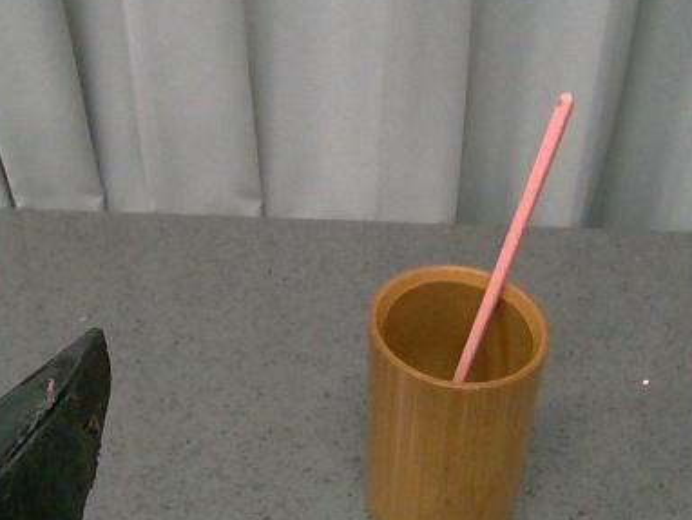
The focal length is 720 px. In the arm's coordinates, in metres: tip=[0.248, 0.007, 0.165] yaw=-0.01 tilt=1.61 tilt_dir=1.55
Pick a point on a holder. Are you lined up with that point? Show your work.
Holder: pixel (457, 452)
Where the gripper would land if lowered straight down: below the image
Error right in the image ≈ 0.043 m
Error up in the image ≈ 0.146 m
Image right, in the arm's axes = (cos(yaw), sin(yaw)) = (cos(-0.01), sin(-0.01)) = (1.000, -0.010)
Image up, in the arm's axes = (-sin(yaw), cos(yaw)) = (0.010, 1.000)
Move = error right * image right + error up * image up = 0.043 * (1.000, -0.010) + 0.146 * (0.010, 1.000) = (0.044, 0.146) m
New position = tip + move = (0.248, 0.007) + (0.044, 0.146) = (0.292, 0.153) m
Length of the move = sqrt(0.044^2 + 0.146^2) = 0.152 m
Lined up (within 0.02 m)? 0.152 >= 0.02, so no
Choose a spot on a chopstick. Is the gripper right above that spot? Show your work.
Chopstick: pixel (513, 234)
Where the gripper would land if lowered straight down: below the image
Error right in the image ≈ 0.076 m
Error up in the image ≈ 0.216 m
Image right, in the arm's axes = (cos(yaw), sin(yaw)) = (cos(-0.01), sin(-0.01)) = (1.000, -0.010)
Image up, in the arm's axes = (-sin(yaw), cos(yaw)) = (0.010, 1.000)
Move = error right * image right + error up * image up = 0.076 * (1.000, -0.010) + 0.216 * (0.010, 1.000) = (0.078, 0.215) m
New position = tip + move = (0.248, 0.007) + (0.078, 0.215) = (0.326, 0.222) m
Length of the move = sqrt(0.078^2 + 0.215^2) = 0.229 m
Lined up (within 0.02 m)? 0.229 >= 0.02, so no
